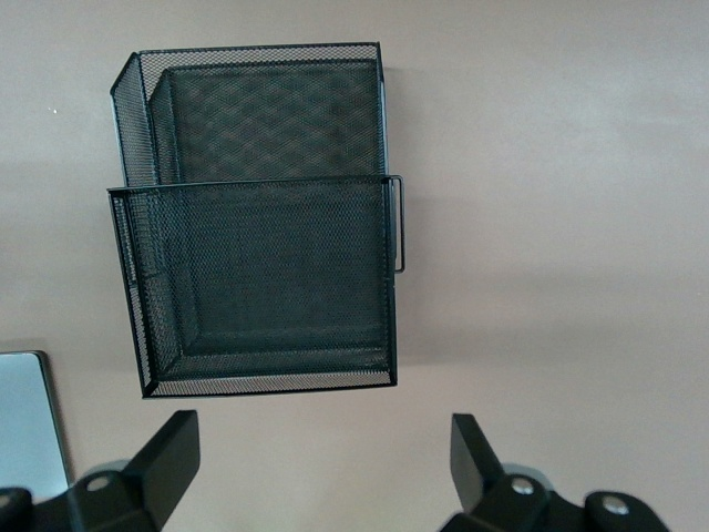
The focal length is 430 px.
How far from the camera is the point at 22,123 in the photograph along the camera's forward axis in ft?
1.637

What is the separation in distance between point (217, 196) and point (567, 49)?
447mm

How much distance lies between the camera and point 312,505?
613mm

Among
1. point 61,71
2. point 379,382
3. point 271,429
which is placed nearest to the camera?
point 379,382

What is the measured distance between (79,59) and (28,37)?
0.057 m

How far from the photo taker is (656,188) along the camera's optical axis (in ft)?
1.733

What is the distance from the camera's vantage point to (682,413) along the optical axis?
59.3cm

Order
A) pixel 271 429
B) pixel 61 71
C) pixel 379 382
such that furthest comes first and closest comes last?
pixel 271 429 > pixel 61 71 > pixel 379 382

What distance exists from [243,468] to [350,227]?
0.370 metres

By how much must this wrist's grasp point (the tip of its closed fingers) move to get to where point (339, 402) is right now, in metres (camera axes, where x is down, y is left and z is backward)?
(0.123, 0.013, -0.416)

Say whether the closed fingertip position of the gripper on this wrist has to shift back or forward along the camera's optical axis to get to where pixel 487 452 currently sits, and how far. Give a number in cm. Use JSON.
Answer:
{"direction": "back", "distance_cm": 4.3}

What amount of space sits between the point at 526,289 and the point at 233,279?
375 millimetres

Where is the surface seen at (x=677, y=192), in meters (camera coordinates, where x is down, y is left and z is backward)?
(-0.094, -0.399, -0.529)

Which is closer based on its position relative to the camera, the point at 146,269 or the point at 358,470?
the point at 146,269

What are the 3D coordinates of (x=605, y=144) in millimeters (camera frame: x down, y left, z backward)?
(-150, -301, -516)

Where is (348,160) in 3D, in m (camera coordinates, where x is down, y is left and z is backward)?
(-0.129, 0.011, -0.515)

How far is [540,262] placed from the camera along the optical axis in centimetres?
54.4

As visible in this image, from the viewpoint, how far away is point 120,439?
0.585 m

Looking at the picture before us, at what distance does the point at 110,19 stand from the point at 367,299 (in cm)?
43.8

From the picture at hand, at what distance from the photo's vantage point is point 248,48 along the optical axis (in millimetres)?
433

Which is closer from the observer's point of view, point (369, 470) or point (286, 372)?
point (286, 372)

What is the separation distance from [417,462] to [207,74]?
0.571 m

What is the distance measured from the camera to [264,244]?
0.529 metres

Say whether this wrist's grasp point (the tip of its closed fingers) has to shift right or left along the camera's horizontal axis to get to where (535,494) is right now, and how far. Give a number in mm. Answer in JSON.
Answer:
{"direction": "right", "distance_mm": 53}

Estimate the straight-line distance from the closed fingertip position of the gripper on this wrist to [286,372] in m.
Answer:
0.283

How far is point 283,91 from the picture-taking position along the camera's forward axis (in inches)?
19.58

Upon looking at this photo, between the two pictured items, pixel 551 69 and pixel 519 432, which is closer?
pixel 551 69
